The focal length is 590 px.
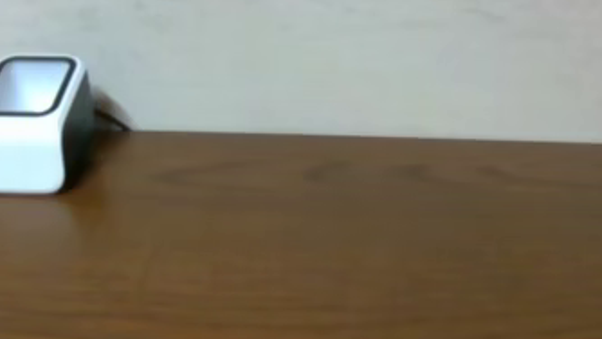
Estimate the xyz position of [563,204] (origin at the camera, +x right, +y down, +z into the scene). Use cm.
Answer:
(22.2, 3.0, 49.4)

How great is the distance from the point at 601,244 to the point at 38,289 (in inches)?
16.05

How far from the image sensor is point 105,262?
1.345 ft

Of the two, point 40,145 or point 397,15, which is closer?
point 40,145

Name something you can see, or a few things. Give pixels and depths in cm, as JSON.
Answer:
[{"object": "plain pale wall", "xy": [449, 9], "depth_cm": 55.8}]

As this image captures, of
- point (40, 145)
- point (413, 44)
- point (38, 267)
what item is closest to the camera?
point (38, 267)

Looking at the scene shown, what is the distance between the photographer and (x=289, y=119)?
0.609 meters

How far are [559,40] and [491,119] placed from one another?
0.095 meters

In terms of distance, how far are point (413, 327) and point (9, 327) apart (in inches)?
9.72

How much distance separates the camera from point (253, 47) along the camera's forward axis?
57.9cm

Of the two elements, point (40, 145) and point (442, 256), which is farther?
point (40, 145)

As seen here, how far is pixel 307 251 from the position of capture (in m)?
0.426

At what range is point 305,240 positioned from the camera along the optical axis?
1.438ft

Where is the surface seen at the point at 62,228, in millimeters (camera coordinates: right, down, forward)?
(-185, 46, 448)

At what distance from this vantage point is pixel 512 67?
1.899 ft

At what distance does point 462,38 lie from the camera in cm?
56.9

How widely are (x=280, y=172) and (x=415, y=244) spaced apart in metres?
0.157

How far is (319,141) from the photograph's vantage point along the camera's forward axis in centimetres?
60.1
